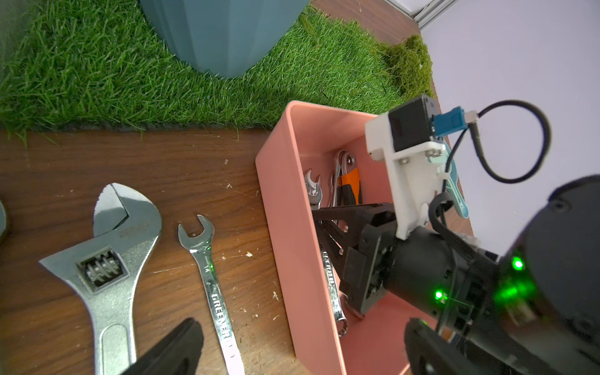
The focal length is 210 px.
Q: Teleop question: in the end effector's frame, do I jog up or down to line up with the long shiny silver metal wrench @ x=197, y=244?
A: down
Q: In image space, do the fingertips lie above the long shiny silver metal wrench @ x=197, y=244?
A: no
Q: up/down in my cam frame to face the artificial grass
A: up
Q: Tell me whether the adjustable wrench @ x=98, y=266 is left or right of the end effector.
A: left
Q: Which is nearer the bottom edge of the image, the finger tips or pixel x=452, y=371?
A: pixel x=452, y=371
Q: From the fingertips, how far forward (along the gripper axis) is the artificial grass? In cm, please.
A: 11.8 centimetres
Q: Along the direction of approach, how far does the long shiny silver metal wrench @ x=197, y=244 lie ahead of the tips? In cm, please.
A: 8.6 centimetres
